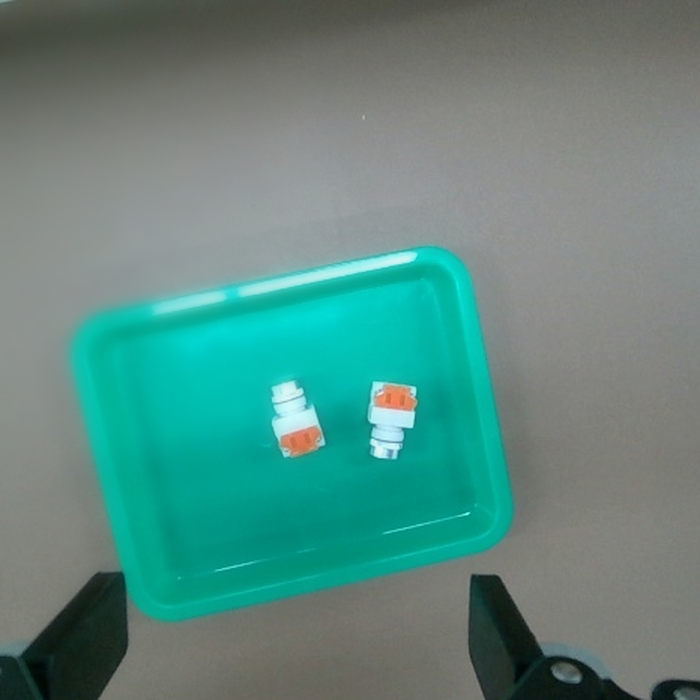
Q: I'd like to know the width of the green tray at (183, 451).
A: 32.9 cm.
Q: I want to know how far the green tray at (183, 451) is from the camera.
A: 50.2 cm.
